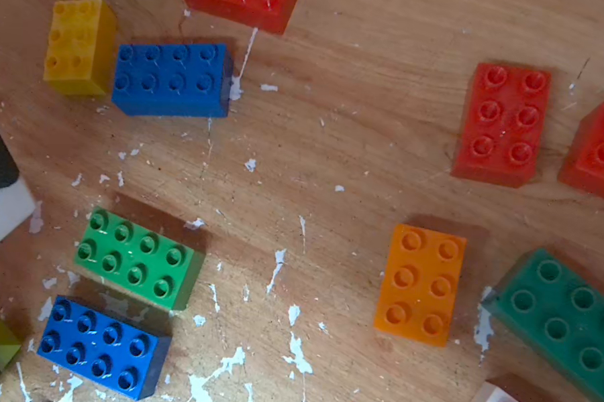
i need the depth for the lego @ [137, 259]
9.4 in, roughly.
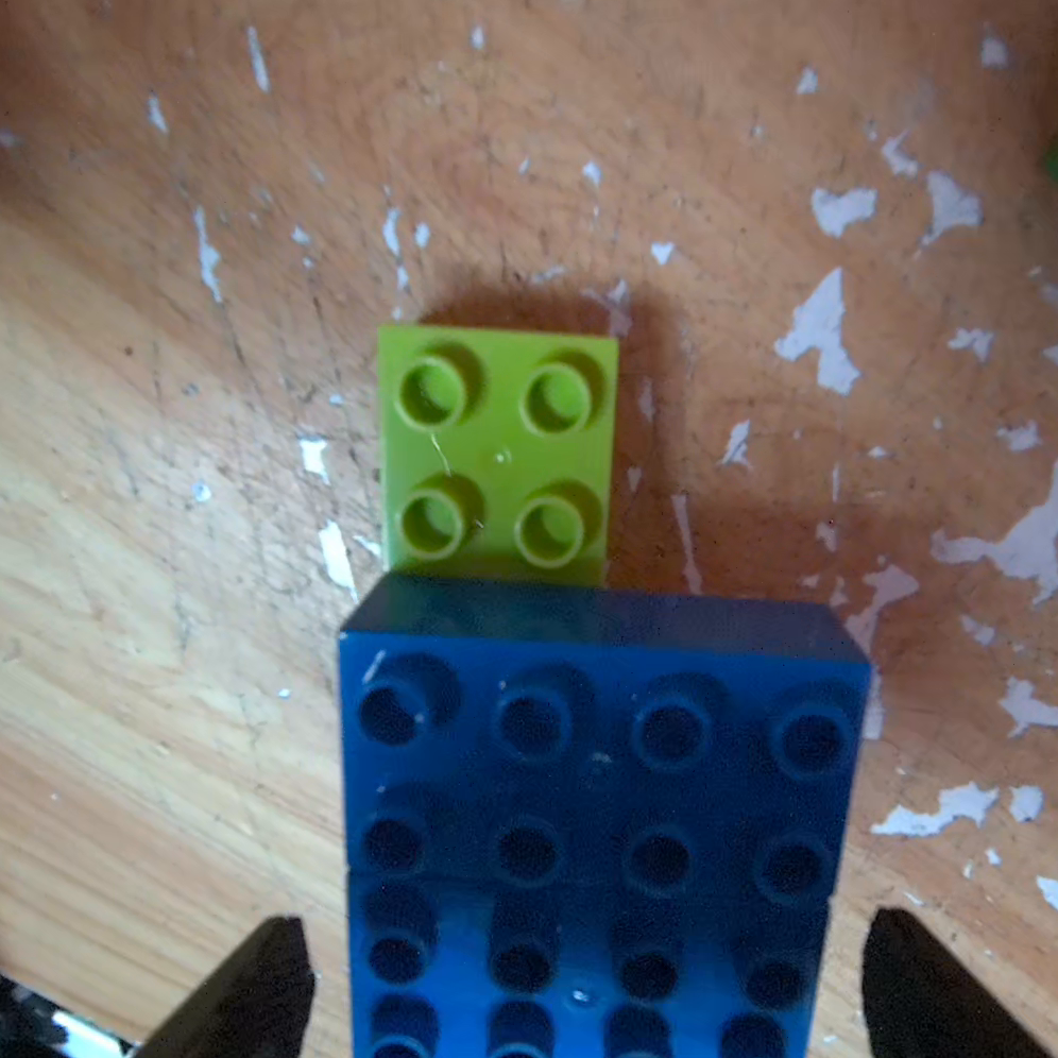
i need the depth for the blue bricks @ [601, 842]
3.8 in, roughly.
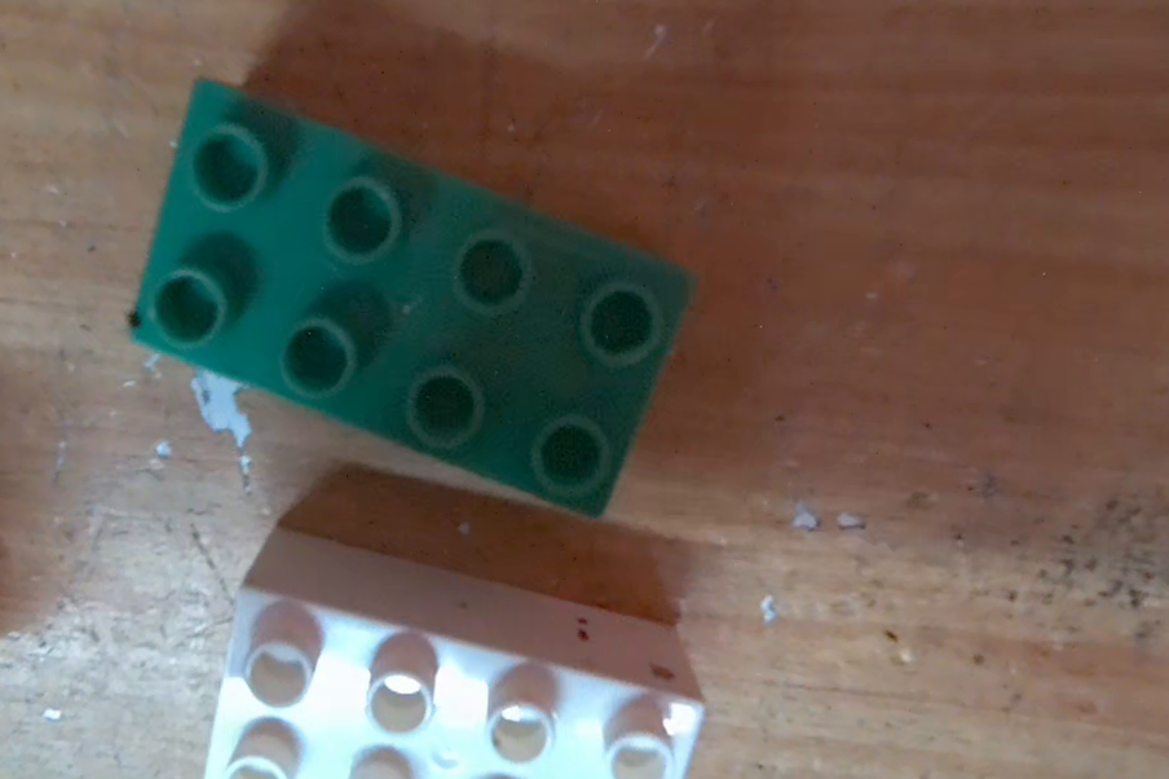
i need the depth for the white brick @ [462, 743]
4.7 in, roughly.
